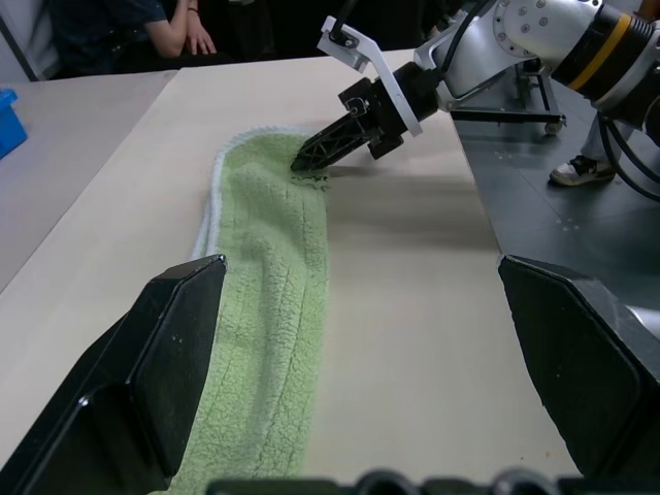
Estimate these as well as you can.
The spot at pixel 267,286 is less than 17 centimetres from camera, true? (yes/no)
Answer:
no
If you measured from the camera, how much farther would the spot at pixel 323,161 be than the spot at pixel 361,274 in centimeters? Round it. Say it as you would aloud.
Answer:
eight centimetres
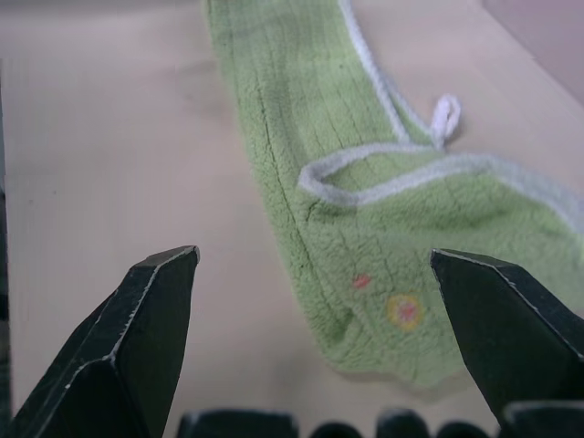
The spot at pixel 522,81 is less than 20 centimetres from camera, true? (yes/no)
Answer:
no
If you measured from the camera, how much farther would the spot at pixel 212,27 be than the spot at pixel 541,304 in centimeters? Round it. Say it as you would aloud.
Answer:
twenty-two centimetres
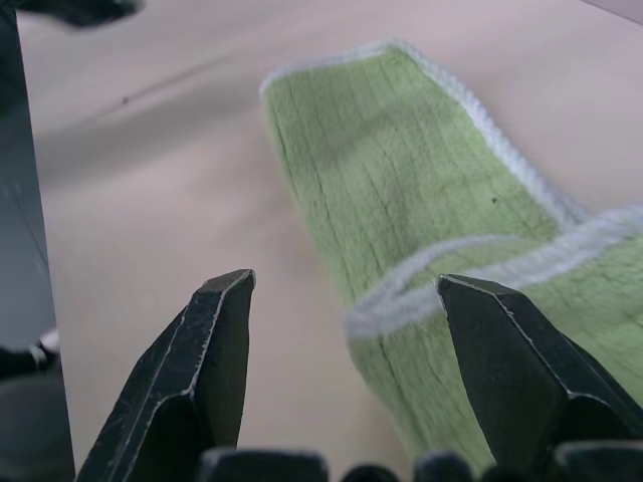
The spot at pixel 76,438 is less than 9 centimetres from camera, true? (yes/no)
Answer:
no
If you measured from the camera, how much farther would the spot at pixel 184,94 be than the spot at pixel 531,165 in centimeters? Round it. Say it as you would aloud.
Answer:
ten centimetres
